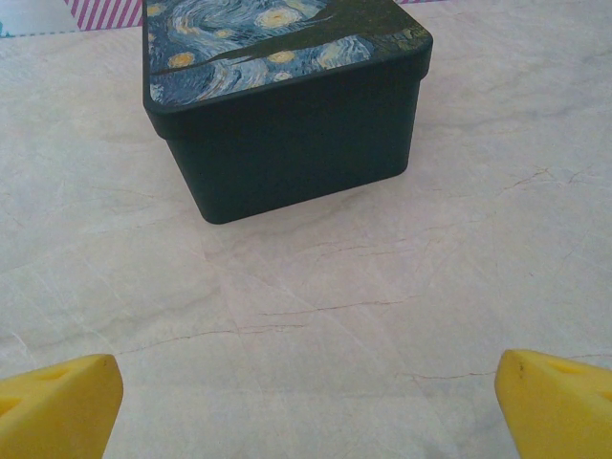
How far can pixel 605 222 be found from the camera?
184 millimetres

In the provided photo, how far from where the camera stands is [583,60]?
27.1cm

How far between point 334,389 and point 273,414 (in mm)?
26

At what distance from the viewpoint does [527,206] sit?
7.70 inches

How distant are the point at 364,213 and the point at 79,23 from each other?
40.7cm

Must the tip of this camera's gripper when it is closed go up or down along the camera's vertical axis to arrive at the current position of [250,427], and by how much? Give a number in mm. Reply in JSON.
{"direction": "down", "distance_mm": 41}

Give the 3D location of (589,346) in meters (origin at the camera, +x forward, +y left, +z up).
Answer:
(0.149, -0.115, -0.046)

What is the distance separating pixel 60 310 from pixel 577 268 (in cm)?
24.7

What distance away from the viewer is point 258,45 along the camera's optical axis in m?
0.17

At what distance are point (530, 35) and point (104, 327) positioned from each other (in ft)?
1.20

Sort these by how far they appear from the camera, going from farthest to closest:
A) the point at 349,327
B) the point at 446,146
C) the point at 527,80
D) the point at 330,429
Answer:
the point at 527,80 → the point at 446,146 → the point at 349,327 → the point at 330,429

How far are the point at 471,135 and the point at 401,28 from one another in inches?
3.68

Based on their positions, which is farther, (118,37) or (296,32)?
(118,37)

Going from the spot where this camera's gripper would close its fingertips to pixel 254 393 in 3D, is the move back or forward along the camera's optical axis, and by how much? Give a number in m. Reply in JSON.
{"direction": "forward", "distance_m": 0.058}

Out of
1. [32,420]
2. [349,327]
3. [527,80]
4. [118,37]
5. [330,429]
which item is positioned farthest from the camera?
[118,37]

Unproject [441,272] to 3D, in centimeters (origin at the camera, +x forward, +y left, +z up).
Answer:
(17.7, -6.6, -1.9)

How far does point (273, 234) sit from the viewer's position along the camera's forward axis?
200 mm

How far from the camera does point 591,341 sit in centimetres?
15.0

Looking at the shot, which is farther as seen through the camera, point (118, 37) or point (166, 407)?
point (118, 37)

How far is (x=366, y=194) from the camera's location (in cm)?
21.2

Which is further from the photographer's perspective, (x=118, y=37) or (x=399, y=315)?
(x=118, y=37)

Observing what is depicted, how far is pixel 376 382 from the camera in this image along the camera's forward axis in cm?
14.9

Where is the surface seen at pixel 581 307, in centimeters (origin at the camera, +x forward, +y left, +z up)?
(15.9, -12.0, -3.3)

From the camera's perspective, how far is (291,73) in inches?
6.15

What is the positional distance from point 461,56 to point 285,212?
200 mm

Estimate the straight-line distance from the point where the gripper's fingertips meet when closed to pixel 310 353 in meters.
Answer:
0.07

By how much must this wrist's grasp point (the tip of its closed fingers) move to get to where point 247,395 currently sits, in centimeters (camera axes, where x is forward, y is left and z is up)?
(5.8, 2.3, -3.1)
